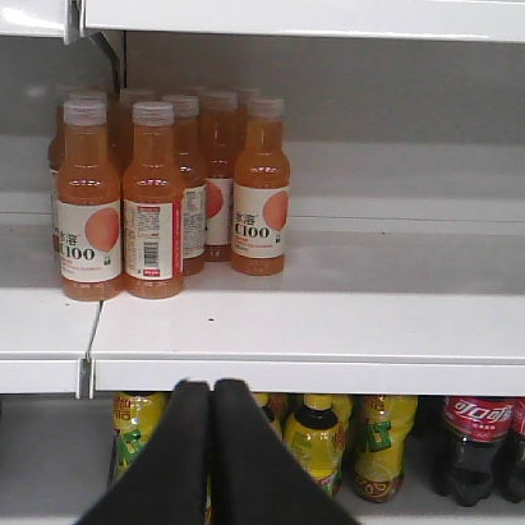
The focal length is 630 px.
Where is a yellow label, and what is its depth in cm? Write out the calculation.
Position in the image: (385, 415)
Endpoints: (355, 444), (403, 449)
Apparent size = √((403 - 355)² + (449 - 444)²) = 48 px
Real size ≈ 5.8 cm
Distance from the camera = focal length × real size / apparent size = 630 × 5.8 / 48 = 76.1 cm
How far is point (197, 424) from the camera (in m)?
0.097
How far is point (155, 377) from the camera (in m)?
0.565
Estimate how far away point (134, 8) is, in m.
0.436
